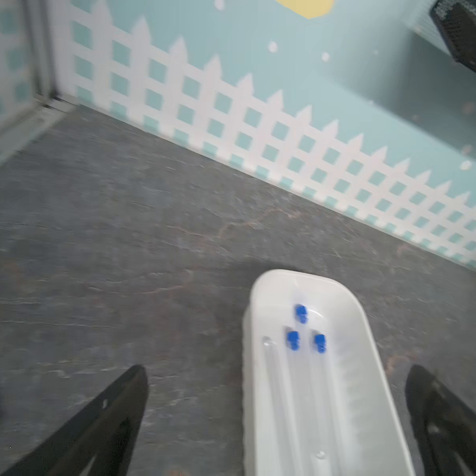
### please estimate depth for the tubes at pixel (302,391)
0.320 meters.

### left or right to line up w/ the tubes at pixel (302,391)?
Right.

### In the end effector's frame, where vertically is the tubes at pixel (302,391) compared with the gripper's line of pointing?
0.217 meters down.

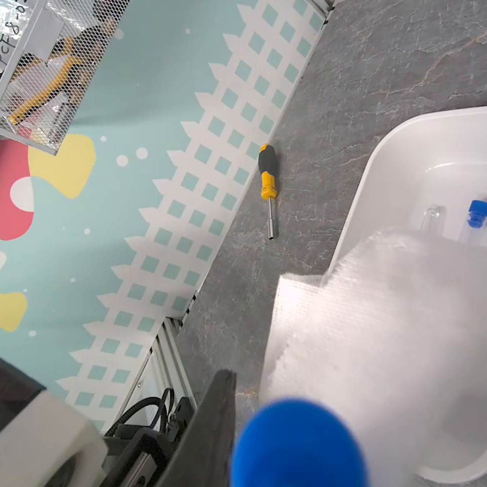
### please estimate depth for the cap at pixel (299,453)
0.067 meters.

